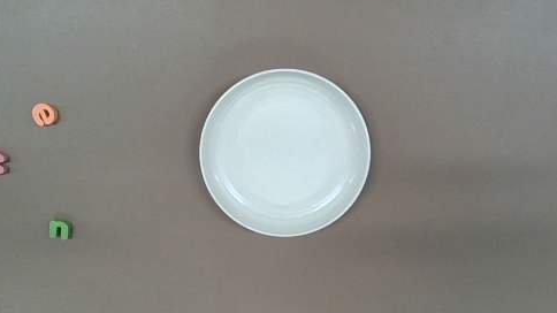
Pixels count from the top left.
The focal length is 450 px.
The beige plate — how wide is it in reality, in m? Round it. Answer in a sentence. It's about 0.20 m across.
The beige plate is how far from the camera, in m? Round it. Tell me briefly. Somewhere near 0.54 m.
